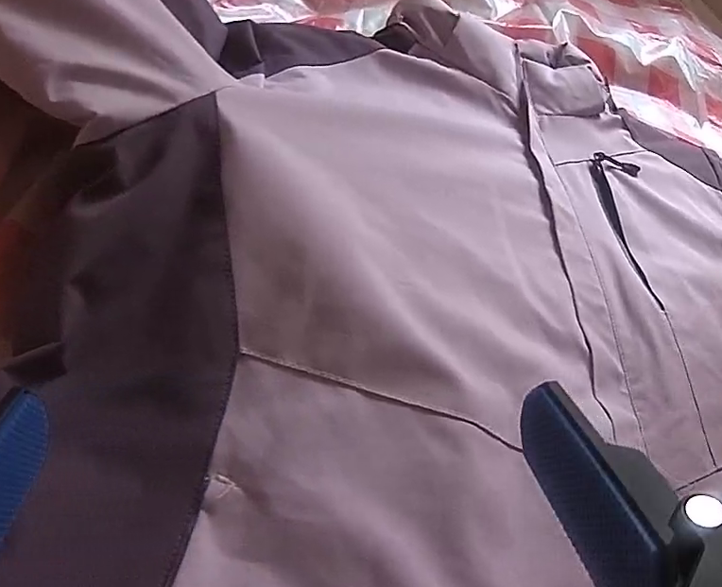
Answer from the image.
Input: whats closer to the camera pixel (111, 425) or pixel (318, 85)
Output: Pixel (111, 425).
